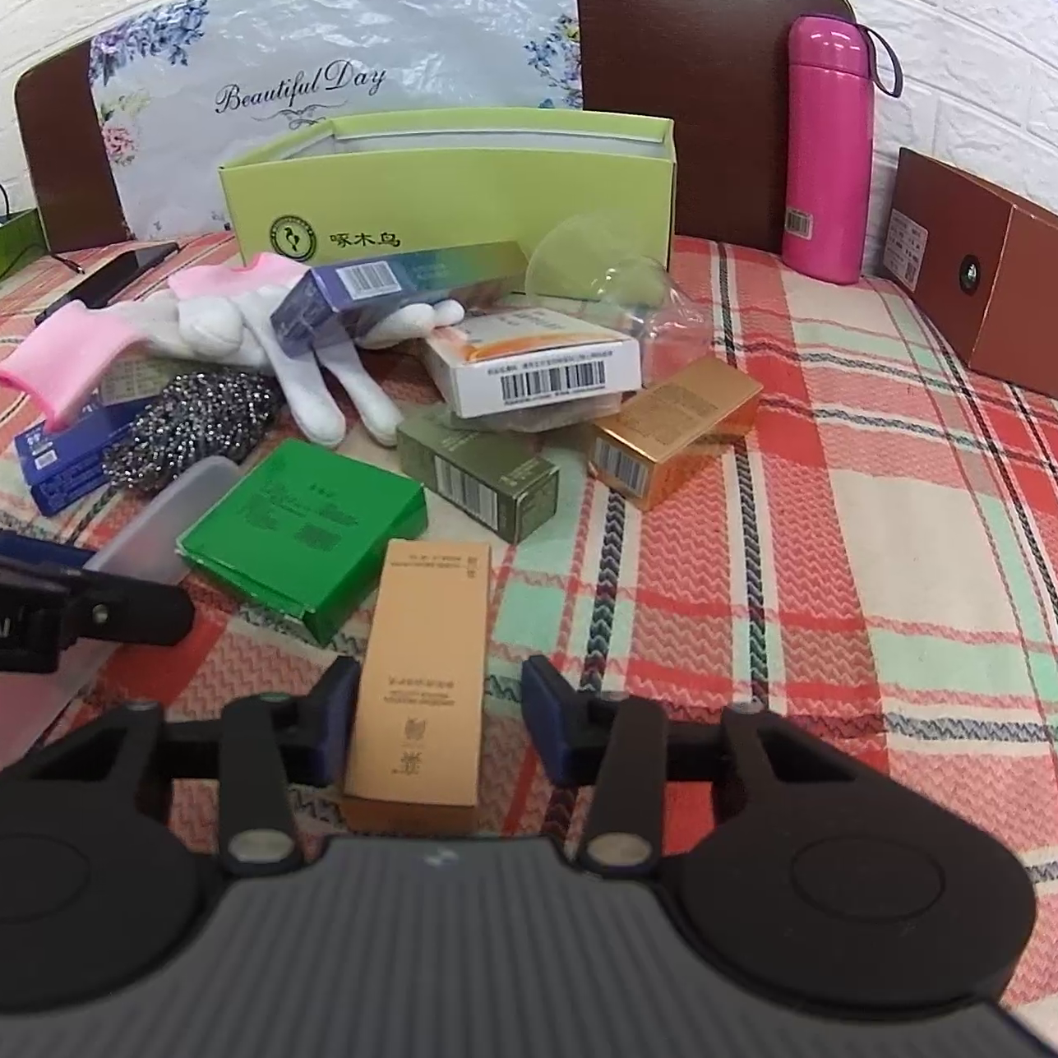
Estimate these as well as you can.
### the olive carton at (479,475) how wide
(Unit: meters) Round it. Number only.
0.03

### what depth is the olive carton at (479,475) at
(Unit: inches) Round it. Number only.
8

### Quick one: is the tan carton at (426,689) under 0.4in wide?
Nope.

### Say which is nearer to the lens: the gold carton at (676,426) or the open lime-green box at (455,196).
gold carton

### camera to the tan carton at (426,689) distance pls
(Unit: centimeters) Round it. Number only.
13

